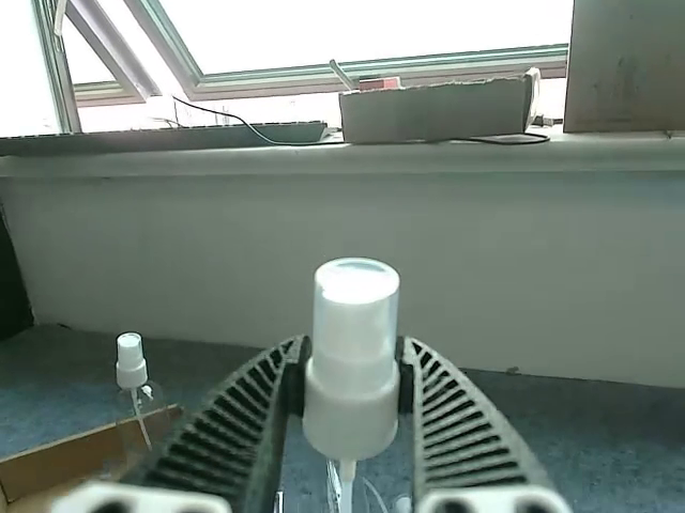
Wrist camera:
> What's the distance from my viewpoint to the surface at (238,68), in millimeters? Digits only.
952
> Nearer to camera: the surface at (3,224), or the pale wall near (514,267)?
pale wall near (514,267)
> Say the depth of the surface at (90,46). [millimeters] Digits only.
986
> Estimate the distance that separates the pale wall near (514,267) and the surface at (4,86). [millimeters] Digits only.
749
